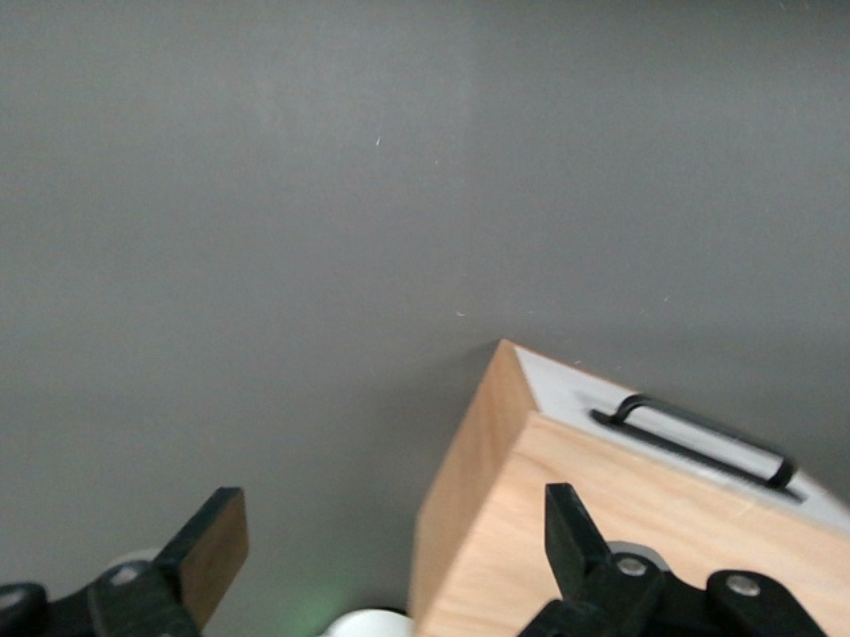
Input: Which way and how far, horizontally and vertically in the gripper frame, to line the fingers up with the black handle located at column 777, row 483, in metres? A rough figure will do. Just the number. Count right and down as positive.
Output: 0.32, 0.10
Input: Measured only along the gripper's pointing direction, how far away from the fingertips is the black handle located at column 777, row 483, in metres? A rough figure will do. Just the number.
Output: 0.28
